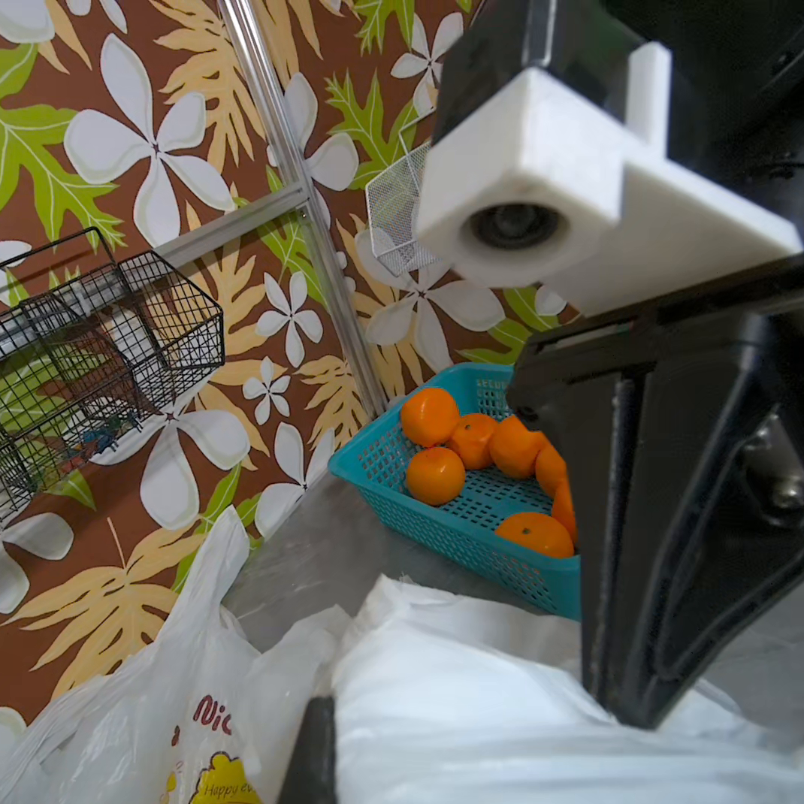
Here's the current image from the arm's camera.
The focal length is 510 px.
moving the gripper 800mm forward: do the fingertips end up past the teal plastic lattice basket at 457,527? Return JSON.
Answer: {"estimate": true}
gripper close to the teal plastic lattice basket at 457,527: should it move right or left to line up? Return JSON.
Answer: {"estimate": "right"}
